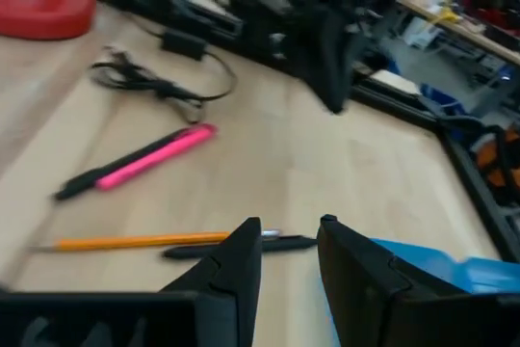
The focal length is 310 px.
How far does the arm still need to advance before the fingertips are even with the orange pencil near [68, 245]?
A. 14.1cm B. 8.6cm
B. 8.6cm

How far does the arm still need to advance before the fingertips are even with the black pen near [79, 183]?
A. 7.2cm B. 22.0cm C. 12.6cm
C. 12.6cm

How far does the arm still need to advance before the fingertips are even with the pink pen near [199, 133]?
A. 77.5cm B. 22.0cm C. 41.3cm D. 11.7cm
B. 22.0cm

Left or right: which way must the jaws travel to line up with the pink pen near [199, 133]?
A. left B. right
A. left

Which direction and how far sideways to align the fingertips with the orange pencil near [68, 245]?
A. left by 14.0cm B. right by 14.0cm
A. left by 14.0cm

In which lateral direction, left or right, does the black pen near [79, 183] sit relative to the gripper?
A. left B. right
A. left

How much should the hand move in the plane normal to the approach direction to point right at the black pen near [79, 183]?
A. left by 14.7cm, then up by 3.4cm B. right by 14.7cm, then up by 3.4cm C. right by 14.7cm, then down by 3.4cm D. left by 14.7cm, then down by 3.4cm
D. left by 14.7cm, then down by 3.4cm

